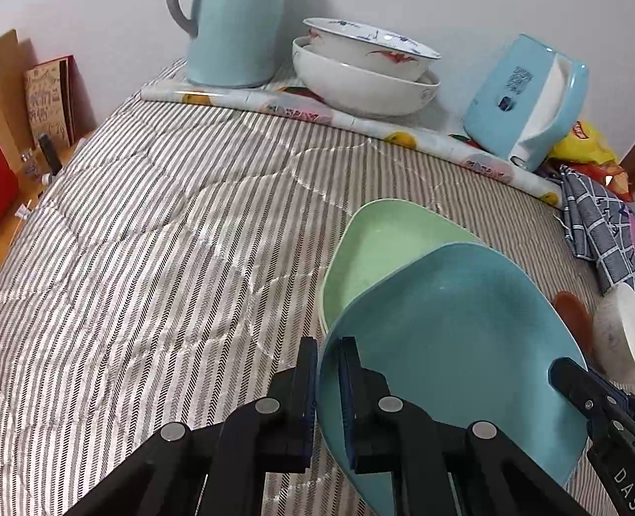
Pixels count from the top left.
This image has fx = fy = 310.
straight-line distance the spot at pixel (253, 134) to the blue square plate located at (450, 336) (mm) ... 270
line length the spot at pixel (440, 204) to the green square plate located at (380, 247) (mm) ... 114
the green square plate located at (380, 247) distance to camera (mm) ... 228
the spot at pixel (384, 313) vs the spot at pixel (253, 134) farther ... spot at pixel (253, 134)
closer: the blue square plate located at (450, 336) or the spot at pixel (440, 204) ... blue square plate located at (450, 336)
